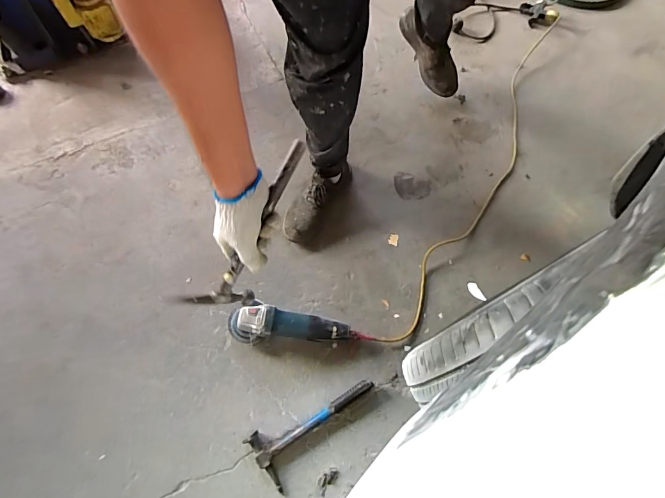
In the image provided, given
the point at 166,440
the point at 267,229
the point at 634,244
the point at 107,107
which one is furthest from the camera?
the point at 107,107

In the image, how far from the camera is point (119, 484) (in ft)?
2.770

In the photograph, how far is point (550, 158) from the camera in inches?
43.10

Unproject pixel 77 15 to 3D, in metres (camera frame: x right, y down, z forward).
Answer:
(-0.738, -0.680, 1.092)

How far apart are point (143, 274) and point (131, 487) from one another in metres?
0.468

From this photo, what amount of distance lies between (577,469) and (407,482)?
0.724 feet

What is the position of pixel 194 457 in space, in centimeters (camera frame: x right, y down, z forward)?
(-29.7, 45.1, 85.0)

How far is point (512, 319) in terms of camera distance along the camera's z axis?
457 millimetres

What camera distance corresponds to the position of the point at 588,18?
131.9cm

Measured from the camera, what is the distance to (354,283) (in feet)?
3.170

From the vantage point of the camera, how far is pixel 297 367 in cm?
90.1

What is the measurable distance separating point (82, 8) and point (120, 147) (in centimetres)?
40.8

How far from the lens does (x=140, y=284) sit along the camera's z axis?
0.975m

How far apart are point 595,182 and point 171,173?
1196mm

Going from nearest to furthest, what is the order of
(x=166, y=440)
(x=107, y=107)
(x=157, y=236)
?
(x=166, y=440)
(x=157, y=236)
(x=107, y=107)

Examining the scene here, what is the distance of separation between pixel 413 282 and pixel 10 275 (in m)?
1.026

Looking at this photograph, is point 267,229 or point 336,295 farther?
point 336,295

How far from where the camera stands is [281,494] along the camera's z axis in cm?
82.4

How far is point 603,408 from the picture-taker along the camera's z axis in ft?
1.528

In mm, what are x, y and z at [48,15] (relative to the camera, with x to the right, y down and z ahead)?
(-864, -713, 1150)

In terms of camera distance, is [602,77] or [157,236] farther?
[602,77]

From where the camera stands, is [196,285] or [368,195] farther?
[368,195]

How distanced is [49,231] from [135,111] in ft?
1.358
